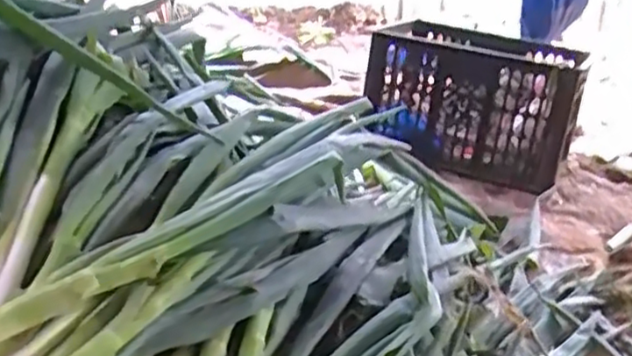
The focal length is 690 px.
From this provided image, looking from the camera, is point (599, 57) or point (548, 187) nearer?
point (548, 187)

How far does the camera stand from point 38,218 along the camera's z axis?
0.684 meters

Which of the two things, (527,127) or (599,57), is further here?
(599,57)

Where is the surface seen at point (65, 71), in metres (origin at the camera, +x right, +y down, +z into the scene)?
(-0.279, -0.118, 0.775)

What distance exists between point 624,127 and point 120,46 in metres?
1.578

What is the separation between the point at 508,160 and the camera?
151.7 cm

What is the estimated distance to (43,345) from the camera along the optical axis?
1.847 ft

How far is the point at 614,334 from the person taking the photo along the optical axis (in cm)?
100.1

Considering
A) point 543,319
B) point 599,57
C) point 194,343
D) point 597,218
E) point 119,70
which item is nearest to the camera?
point 194,343

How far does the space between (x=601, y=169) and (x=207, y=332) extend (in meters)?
1.328

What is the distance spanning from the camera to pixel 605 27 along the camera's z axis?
263.1 centimetres

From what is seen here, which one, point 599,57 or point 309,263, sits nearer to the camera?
point 309,263

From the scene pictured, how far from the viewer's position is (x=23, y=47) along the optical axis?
31.30 inches

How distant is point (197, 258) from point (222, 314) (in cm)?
6.0

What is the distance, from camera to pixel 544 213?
1.416 metres

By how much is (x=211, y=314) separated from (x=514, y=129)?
1024 millimetres

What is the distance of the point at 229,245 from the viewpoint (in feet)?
2.200

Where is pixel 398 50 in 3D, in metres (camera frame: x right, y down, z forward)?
(0.191, -0.296, 1.610)

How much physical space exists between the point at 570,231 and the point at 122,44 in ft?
3.024

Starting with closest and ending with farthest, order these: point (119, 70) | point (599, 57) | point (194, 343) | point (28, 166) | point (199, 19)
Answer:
point (194, 343)
point (28, 166)
point (119, 70)
point (199, 19)
point (599, 57)

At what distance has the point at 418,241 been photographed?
85.5 cm

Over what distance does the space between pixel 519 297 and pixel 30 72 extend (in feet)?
2.433

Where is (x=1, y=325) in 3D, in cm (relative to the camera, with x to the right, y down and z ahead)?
(-24.8, 11.7, 54.9)
